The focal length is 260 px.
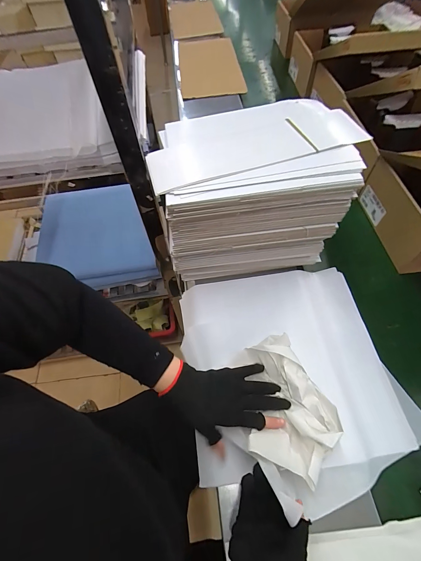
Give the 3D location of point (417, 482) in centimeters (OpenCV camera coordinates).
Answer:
(33.3, 32.5, 41.8)

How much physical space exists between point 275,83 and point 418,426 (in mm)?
1242

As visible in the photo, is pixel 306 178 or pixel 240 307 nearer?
pixel 306 178

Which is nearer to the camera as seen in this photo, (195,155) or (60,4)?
(195,155)

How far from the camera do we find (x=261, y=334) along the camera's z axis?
510mm

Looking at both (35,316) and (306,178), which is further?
(306,178)

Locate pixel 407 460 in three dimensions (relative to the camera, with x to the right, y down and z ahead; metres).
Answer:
(0.330, 0.302, 0.437)

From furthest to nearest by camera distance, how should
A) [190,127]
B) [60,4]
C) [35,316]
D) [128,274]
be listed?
[60,4] → [128,274] → [190,127] → [35,316]

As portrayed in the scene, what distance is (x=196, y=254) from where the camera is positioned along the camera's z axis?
0.510 meters

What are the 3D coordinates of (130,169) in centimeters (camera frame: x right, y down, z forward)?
(-13.7, -19.1, 46.0)

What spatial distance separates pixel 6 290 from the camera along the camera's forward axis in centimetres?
23.5

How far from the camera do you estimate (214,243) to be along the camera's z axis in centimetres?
48.4

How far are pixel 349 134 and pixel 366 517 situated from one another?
63.5 centimetres

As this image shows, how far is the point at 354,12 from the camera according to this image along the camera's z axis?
3.482 ft

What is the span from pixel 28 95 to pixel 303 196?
699 millimetres

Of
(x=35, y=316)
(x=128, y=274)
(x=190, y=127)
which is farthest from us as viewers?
(x=128, y=274)

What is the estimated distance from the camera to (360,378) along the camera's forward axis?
1.621ft

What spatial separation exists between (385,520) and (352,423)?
0.128m

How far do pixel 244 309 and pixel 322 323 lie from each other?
0.157 m

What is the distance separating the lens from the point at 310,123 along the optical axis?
0.516 metres

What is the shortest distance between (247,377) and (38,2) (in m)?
2.254

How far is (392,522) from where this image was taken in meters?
0.382

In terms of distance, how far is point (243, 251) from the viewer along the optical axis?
51.6 cm
